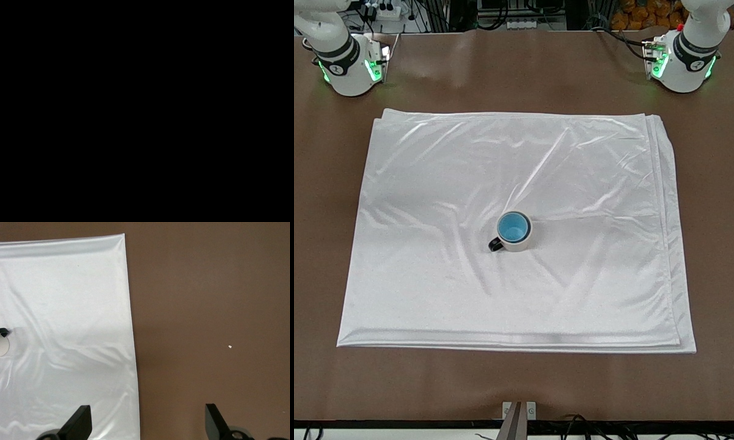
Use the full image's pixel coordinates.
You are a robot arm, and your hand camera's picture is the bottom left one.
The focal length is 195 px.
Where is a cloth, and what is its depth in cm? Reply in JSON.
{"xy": [65, 315], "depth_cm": 60.9}
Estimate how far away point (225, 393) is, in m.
0.64
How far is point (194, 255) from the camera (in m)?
0.56
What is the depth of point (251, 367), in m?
0.62
